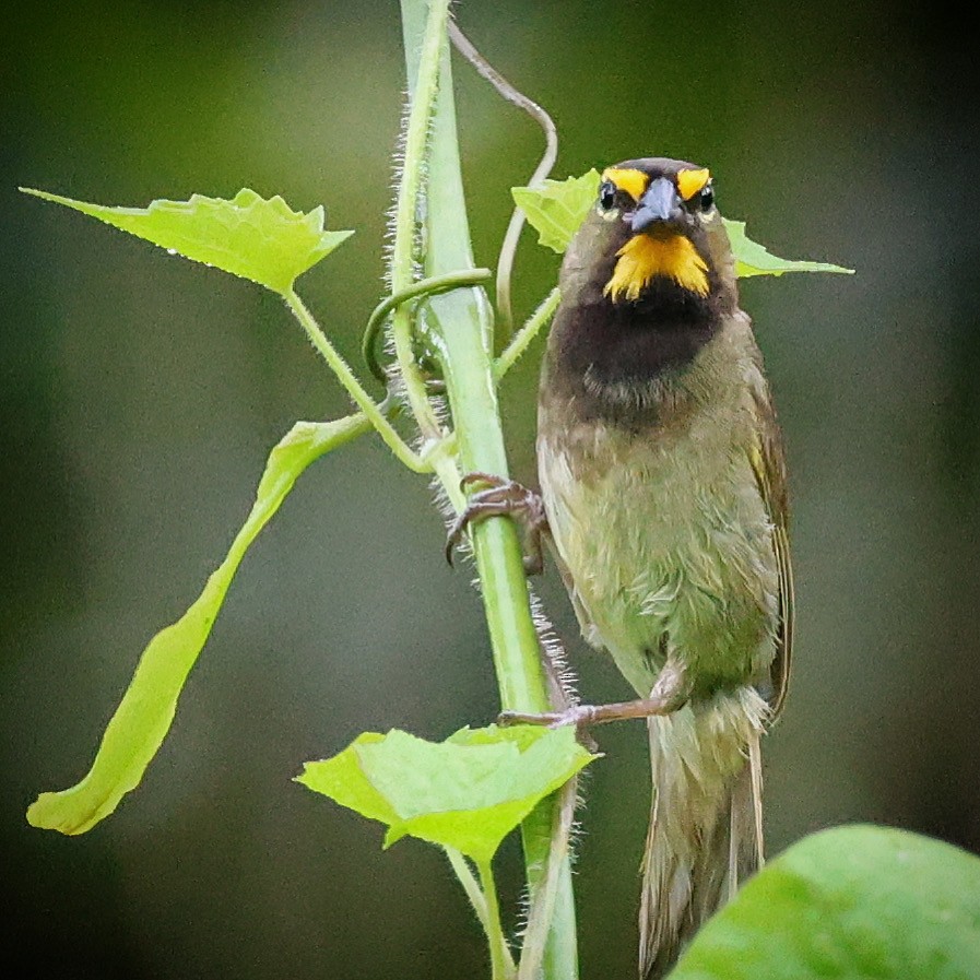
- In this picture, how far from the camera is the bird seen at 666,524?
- 250 millimetres
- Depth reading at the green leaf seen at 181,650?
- 197 millimetres
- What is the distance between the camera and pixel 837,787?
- 284 millimetres
